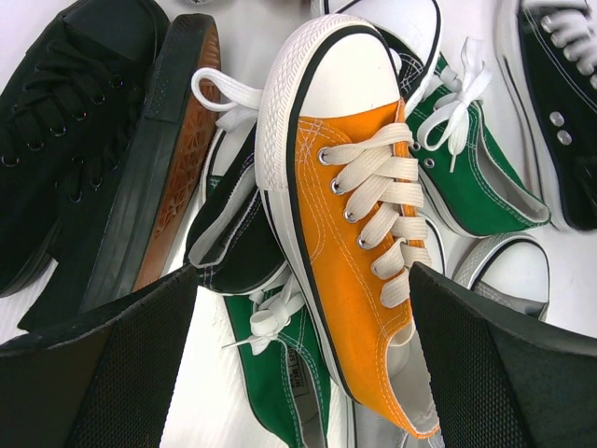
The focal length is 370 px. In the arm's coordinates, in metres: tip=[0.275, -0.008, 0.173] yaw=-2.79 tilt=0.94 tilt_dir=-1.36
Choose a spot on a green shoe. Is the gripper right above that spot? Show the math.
Green shoe: pixel (478, 193)
Where the gripper would land: (277, 262)
Gap right in the image ~ 0.162 m
Gap up in the image ~ 0.049 m
Image right, in the arm's axes = (cos(yaw), sin(yaw)) = (cos(-2.79), sin(-2.79)) = (-0.939, -0.344)
Image up, in the arm's axes = (-sin(yaw), cos(yaw)) = (0.344, -0.939)
Move = gap right * image right + gap up * image up = 0.162 * (-0.939, -0.344) + 0.049 * (0.344, -0.939) = (-0.135, -0.102) m
New position = tip + move = (0.275, -0.008) + (-0.135, -0.102) = (0.140, -0.110) m
Length of the move = sqrt((-0.135)**2 + (-0.102)**2) = 0.169 m
Lined up (within 0.02 m)? 0.169 >= 0.02, so no
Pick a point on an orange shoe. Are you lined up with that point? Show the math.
Orange shoe: pixel (337, 173)
Where the gripper would land: (277, 262)
Gap right in the image ~ 0.025 m
Gap up in the image ~ 0.047 m
Image right, in the arm's axes = (cos(yaw), sin(yaw)) = (cos(-2.79), sin(-2.79)) = (-0.939, -0.344)
Image up, in the arm's axes = (-sin(yaw), cos(yaw)) = (0.344, -0.939)
Move = gap right * image right + gap up * image up = 0.025 * (-0.939, -0.344) + 0.047 * (0.344, -0.939) = (-0.007, -0.053) m
New position = tip + move = (0.275, -0.008) + (-0.007, -0.053) = (0.268, -0.061) m
Length of the move = sqrt((-0.007)**2 + (-0.053)**2) = 0.053 m
Lined up (within 0.02 m)? 0.053 >= 0.02, so no
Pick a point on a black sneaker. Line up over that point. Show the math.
Black sneaker: pixel (546, 41)
Where the gripper would land: (277, 262)
Gap right in the image ~ 0.220 m
Gap up in the image ~ 0.173 m
Image right, in the arm's axes = (cos(yaw), sin(yaw)) = (cos(-2.79), sin(-2.79)) = (-0.939, -0.344)
Image up, in the arm's axes = (-sin(yaw), cos(yaw)) = (0.344, -0.939)
Move = gap right * image right + gap up * image up = 0.220 * (-0.939, -0.344) + 0.173 * (0.344, -0.939) = (-0.147, -0.238) m
New position = tip + move = (0.275, -0.008) + (-0.147, -0.238) = (0.128, -0.246) m
Length of the move = sqrt((-0.147)**2 + (-0.238)**2) = 0.280 m
Already lined up (within 0.02 m)? 0.280 >= 0.02, so no
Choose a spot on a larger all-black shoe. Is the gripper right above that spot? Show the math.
Larger all-black shoe: pixel (71, 100)
Where the gripper would land: (277, 262)
Gap right in the image ~ -0.130 m
Gap up in the image ~ 0.104 m
Image right, in the arm's axes = (cos(yaw), sin(yaw)) = (cos(-2.79), sin(-2.79)) = (-0.939, -0.344)
Image up, in the arm's axes = (-sin(yaw), cos(yaw)) = (0.344, -0.939)
Move = gap right * image right + gap up * image up = -0.130 * (-0.939, -0.344) + 0.104 * (0.344, -0.939) = (0.158, -0.053) m
New position = tip + move = (0.275, -0.008) + (0.158, -0.053) = (0.433, -0.061) m
Length of the move = sqrt(0.158**2 + (-0.053)**2) = 0.167 m
Lined up (within 0.02 m)? 0.167 >= 0.02, so no
